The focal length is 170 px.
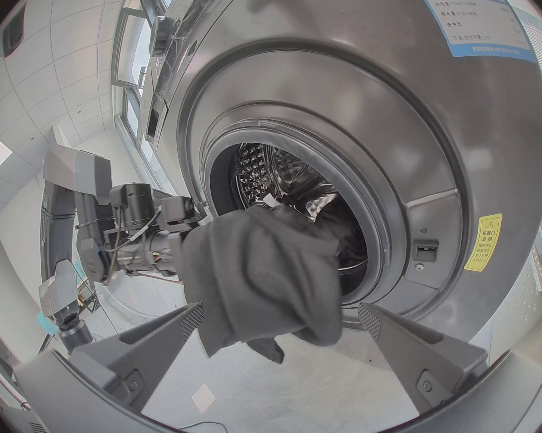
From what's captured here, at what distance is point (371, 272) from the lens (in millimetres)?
158

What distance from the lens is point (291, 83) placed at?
0.105 metres

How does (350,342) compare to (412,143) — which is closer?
(412,143)

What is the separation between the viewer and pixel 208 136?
0.693ft

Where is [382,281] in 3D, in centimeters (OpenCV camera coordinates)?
(12.3, 7.2, 15.4)

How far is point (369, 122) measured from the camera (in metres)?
0.089

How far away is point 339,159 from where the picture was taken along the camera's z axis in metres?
0.118

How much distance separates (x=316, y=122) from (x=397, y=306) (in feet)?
0.742

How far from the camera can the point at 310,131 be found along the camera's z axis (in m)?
0.123

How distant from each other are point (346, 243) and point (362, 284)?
0.127m

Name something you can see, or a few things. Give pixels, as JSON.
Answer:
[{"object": "garment", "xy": [257, 270]}]

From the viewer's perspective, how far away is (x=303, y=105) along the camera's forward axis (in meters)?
0.112

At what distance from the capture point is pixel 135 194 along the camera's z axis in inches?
8.11

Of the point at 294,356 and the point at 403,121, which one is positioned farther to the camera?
the point at 294,356

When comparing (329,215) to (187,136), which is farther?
(329,215)

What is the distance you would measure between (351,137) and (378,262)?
12.1 centimetres

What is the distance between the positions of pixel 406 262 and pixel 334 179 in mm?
105

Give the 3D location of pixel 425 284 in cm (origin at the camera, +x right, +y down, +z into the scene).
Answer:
(15.0, 6.6, 11.6)
